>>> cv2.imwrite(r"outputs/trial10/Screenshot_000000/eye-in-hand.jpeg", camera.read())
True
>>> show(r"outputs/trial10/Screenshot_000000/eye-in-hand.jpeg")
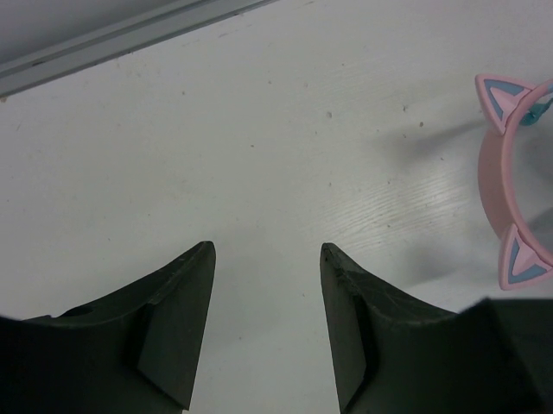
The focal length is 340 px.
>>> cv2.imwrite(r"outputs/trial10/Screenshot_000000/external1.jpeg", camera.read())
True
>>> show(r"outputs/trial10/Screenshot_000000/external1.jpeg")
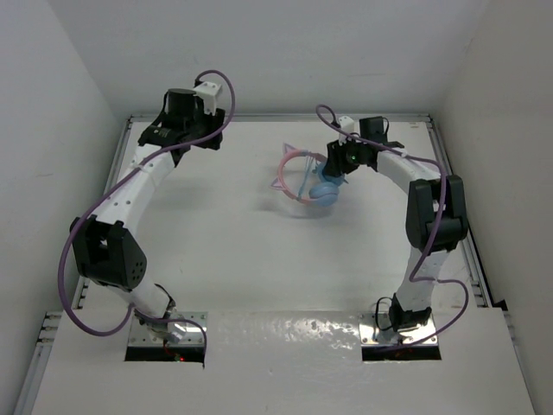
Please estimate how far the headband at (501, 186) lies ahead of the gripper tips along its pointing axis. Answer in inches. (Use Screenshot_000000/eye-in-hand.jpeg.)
About 4.0 in.
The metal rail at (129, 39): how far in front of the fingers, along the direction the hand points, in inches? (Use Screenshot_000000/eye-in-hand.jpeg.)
About 14.4 in.
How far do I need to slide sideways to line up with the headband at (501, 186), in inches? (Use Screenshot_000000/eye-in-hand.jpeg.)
Right 7.2 in.
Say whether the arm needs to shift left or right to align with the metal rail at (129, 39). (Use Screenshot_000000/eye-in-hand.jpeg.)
Left.
